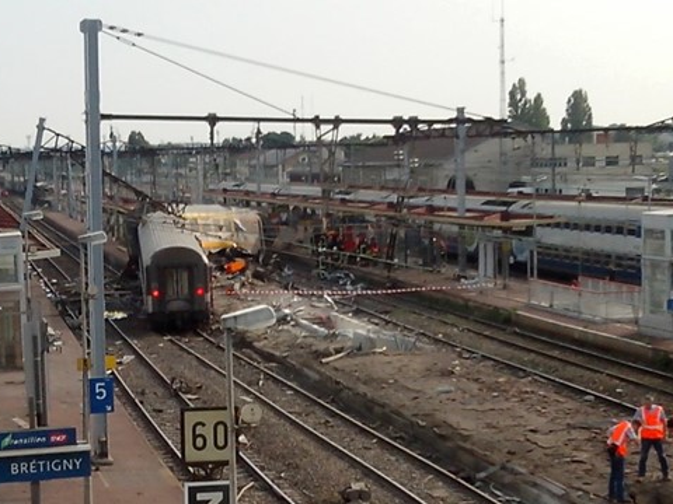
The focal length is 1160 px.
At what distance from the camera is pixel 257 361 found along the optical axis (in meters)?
28.0

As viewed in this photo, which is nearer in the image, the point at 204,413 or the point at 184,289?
the point at 204,413

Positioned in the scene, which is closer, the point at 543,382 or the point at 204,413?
the point at 204,413

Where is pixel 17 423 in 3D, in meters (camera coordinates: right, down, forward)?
(-5.56, 3.00, 20.10)

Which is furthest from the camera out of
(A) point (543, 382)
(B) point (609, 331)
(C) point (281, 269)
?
(C) point (281, 269)

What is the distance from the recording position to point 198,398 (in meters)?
23.2

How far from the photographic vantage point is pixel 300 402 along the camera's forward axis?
22771 millimetres

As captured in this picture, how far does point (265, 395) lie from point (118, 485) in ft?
23.9

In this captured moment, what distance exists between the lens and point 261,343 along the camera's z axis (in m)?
29.9

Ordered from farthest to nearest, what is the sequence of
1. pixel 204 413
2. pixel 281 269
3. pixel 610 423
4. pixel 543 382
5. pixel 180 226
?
pixel 281 269 → pixel 180 226 → pixel 543 382 → pixel 610 423 → pixel 204 413

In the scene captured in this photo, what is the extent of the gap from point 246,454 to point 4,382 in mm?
7849

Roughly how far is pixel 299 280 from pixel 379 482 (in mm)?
27310

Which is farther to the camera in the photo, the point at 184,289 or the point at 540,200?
the point at 540,200

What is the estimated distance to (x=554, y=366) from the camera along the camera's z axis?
25397 mm

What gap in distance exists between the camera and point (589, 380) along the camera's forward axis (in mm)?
23644

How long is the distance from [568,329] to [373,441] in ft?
35.9

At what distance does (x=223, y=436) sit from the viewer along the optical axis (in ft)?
41.0

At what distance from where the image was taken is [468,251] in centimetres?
4579

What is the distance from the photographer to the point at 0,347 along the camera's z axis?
25645 millimetres

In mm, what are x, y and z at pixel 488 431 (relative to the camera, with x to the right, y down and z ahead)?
(2494, 2957, 19200)

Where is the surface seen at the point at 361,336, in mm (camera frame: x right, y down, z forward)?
(587, 2035, 27948)

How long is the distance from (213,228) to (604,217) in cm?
1622

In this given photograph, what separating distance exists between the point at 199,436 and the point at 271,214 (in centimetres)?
4524
